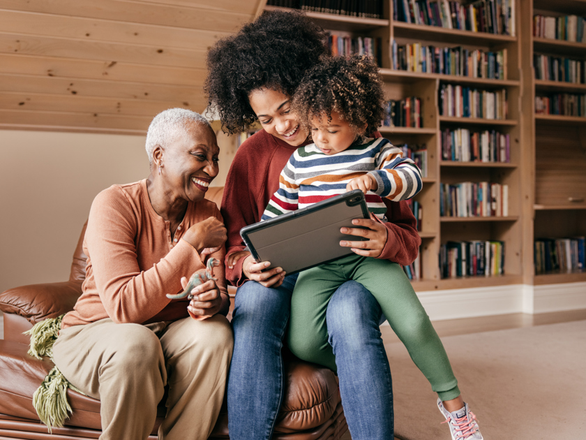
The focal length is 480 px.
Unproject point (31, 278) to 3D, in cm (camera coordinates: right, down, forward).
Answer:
(-169, 38, 313)

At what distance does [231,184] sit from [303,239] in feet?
1.64

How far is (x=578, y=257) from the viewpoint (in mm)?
3883

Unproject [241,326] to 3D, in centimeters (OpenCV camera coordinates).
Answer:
(-13, 26, 120)

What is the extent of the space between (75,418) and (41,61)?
2064 millimetres

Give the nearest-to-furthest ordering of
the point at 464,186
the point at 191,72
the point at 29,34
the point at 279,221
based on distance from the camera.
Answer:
1. the point at 279,221
2. the point at 29,34
3. the point at 191,72
4. the point at 464,186

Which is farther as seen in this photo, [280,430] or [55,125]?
[55,125]

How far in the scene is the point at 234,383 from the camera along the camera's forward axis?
3.72 feet

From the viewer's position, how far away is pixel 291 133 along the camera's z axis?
149 cm

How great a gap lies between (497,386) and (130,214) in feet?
5.62

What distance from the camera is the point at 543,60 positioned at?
365 centimetres

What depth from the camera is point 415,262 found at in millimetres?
3414

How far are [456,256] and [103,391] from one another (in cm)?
298

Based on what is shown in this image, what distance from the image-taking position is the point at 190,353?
1.15m

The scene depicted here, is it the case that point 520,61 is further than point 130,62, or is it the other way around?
point 520,61

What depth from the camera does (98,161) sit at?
322 centimetres

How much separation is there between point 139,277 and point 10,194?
7.85ft

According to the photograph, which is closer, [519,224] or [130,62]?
[130,62]

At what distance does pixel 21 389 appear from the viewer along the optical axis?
1.27 meters

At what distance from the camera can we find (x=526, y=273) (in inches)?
141

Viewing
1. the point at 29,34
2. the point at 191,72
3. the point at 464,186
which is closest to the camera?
the point at 29,34

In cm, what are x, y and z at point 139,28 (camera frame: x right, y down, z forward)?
(-79, -98, 248)

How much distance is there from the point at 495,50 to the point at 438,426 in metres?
3.00
